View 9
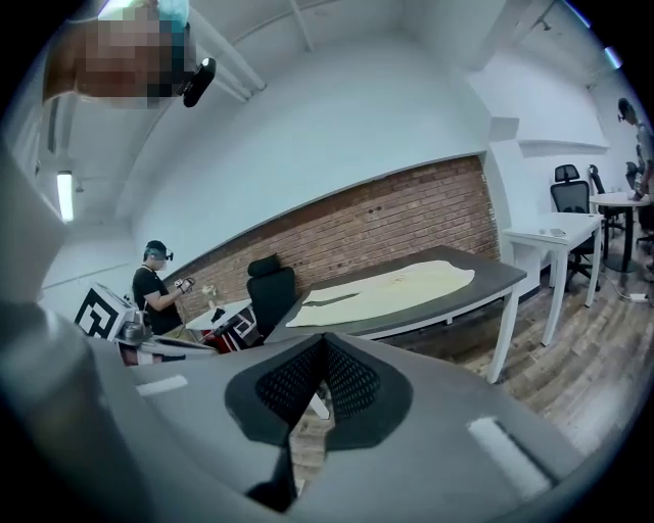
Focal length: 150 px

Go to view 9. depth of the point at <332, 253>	1.33 m.
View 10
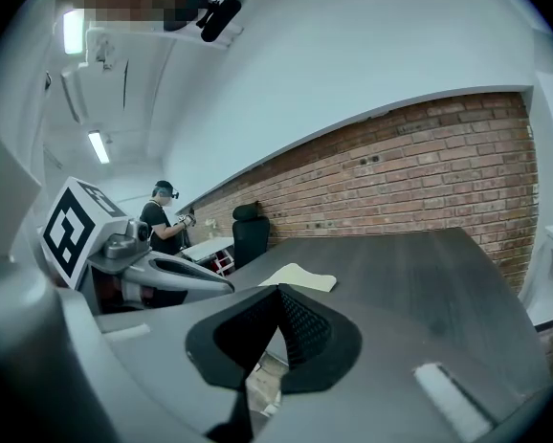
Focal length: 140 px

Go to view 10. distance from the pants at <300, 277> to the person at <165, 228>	1.42 m.
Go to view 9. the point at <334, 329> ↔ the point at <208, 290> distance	1.81 m.
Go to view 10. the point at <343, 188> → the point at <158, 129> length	3.71 m.
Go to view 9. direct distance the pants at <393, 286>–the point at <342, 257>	0.62 m.
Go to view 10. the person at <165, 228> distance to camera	1.26 m.
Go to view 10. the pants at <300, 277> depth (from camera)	0.59 m.
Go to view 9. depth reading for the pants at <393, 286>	0.76 m.
